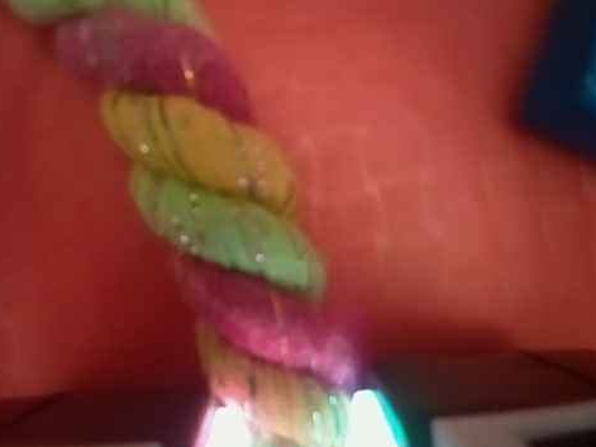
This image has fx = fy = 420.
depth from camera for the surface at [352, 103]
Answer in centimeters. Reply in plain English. Looks like 6.6 cm.
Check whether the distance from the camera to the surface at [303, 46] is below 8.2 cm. yes
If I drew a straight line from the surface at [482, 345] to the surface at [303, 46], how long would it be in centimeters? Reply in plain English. Estimated: 5.6 cm.
